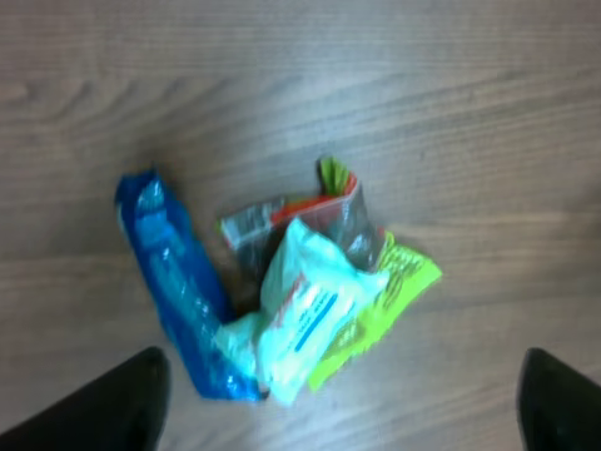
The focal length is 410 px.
- Tell me how far into the scene point (576, 100) sits, measured from the camera.
- 33.0 centimetres.
- Tell me how far into the scene point (374, 419) sits, measured from the camera.
- 36.5 centimetres.
- Tell me how far into the scene point (520, 142) sits, measured from the camera.
- 33.2 centimetres.
- Tell me how far into the scene point (385, 417) sits, measured from the camera.
- 36.6 centimetres.
- Tell me how far into the scene point (455, 74) sits, measured from the camera.
- 31.7 centimetres.
- Tell me how far into the scene point (135, 326) sits, measured from the camera.
- 32.9 centimetres.
- please estimate depth for point (426, 202)
- 33.4 centimetres.
- How far is point (385, 417) away from point (455, 74)?
- 30.6 centimetres.
